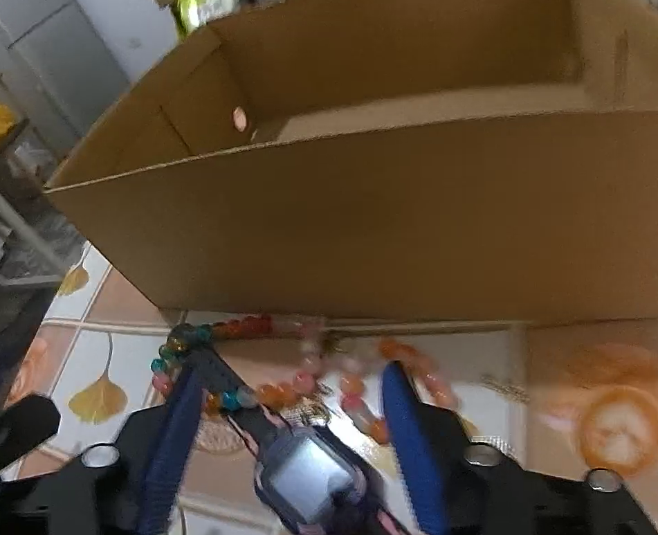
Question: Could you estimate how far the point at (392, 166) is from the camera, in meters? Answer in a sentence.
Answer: The range from the camera to the point at (392, 166) is 0.116m.

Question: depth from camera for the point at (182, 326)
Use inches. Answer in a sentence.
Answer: The distance from the camera to the point at (182, 326) is 8.8in.

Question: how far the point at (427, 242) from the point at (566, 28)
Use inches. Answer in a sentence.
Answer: The 3D distance between the point at (427, 242) and the point at (566, 28) comes to 7.3in.

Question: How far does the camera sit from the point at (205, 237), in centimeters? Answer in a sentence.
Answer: Looking through the camera, the point at (205, 237) is about 16.7cm away.

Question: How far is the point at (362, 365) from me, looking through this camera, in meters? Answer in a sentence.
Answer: Along the camera's viewing axis, the point at (362, 365) is 0.179m out.

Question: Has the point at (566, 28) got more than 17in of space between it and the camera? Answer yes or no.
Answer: no

